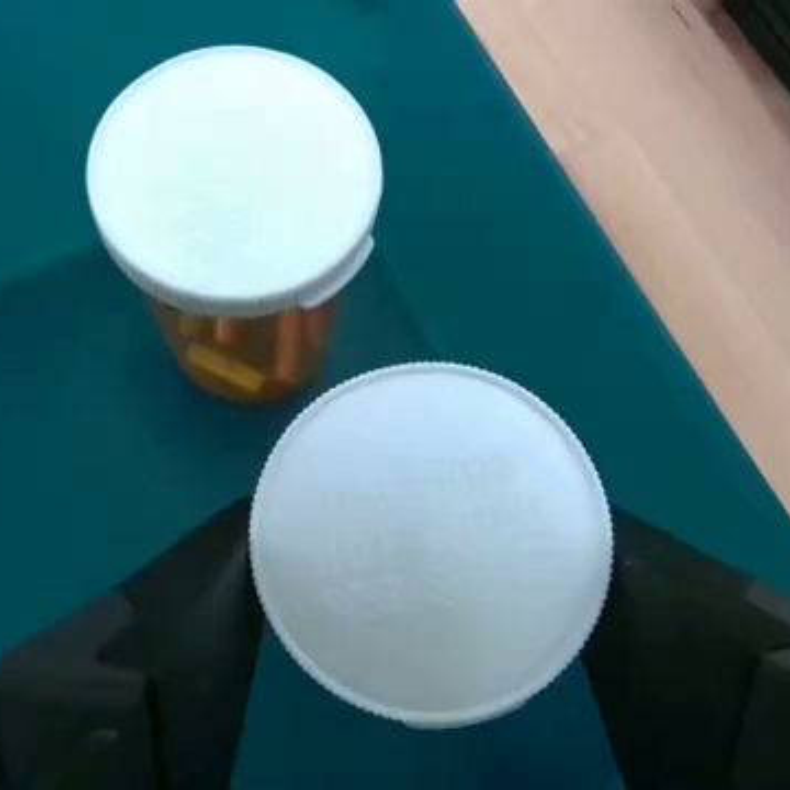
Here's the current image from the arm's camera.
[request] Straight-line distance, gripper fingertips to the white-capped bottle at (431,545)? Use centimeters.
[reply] 2.4
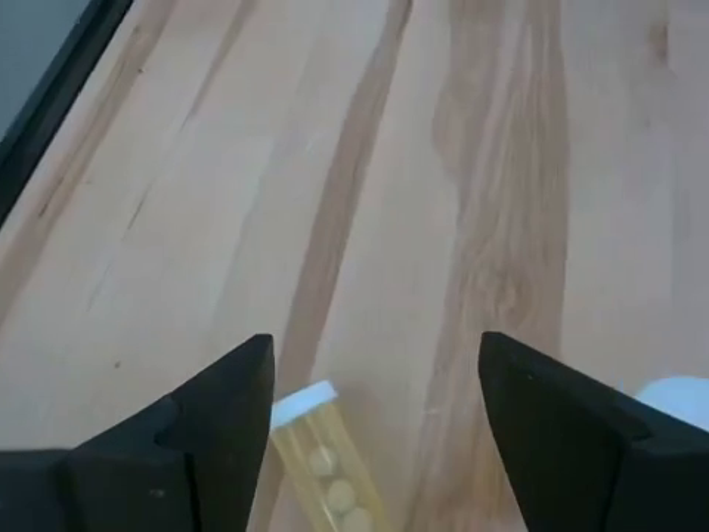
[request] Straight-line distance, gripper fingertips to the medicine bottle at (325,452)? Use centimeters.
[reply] 6.9
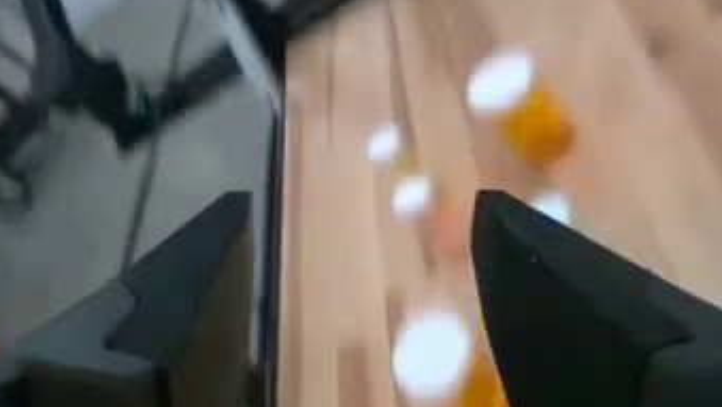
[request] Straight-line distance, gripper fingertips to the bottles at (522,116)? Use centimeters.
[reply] 35.2
